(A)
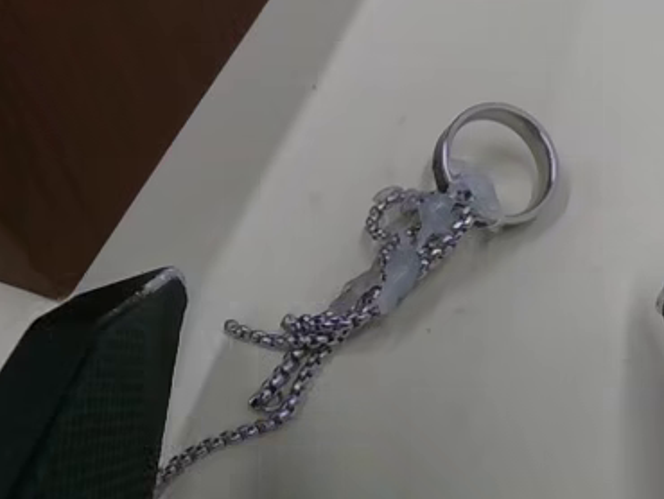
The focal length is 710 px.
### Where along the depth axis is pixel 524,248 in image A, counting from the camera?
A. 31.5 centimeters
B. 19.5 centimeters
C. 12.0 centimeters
C

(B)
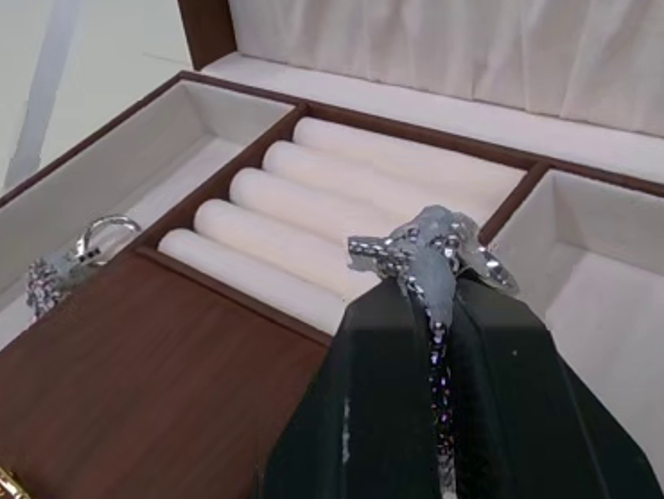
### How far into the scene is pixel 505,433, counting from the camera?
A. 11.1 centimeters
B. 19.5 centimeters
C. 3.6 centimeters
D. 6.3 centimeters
D

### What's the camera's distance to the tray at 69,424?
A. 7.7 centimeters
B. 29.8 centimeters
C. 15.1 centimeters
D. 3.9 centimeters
C

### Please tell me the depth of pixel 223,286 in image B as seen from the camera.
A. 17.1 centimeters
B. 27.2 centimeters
A

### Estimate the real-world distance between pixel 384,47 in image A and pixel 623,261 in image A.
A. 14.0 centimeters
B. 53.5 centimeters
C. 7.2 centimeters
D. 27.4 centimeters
C

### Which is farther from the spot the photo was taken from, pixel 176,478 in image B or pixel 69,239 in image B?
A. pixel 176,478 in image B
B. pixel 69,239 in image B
B

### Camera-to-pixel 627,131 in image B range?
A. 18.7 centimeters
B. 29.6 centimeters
A

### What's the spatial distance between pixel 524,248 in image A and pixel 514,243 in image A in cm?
0.2 centimeters

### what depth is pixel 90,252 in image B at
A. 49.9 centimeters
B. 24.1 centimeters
B

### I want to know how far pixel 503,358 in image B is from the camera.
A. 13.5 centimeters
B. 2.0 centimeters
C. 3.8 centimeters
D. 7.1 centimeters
D

